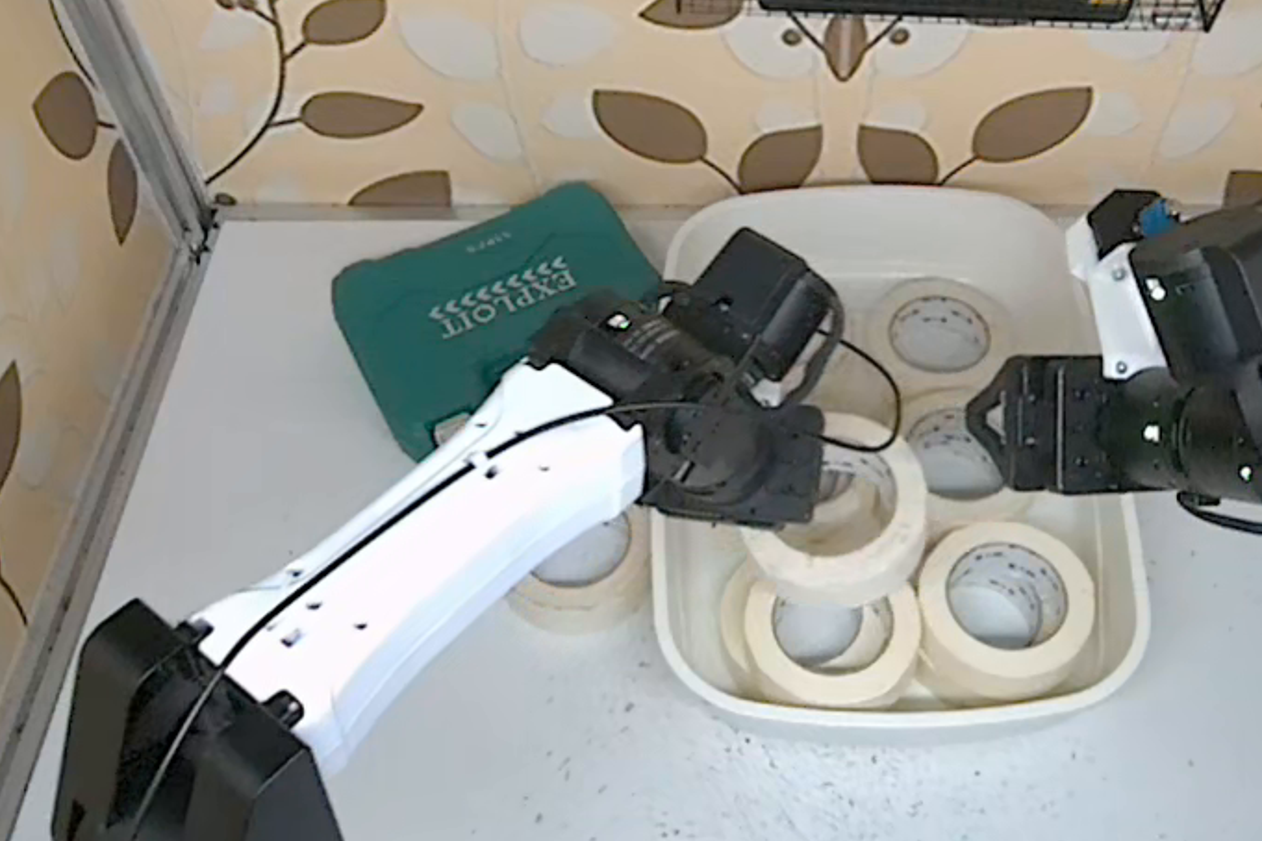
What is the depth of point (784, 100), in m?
1.17
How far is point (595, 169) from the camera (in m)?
1.23
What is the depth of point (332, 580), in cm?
47.2
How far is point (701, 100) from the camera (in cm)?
117.9
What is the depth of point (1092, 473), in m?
0.66
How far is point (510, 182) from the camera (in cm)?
124.2
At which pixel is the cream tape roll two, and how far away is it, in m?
(1005, 675), 0.880 m
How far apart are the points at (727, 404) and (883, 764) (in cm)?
41.8
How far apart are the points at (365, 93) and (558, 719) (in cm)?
56.2
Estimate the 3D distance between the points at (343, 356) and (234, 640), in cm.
66.2
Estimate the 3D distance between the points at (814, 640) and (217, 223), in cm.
69.2
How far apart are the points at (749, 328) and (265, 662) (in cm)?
26.1
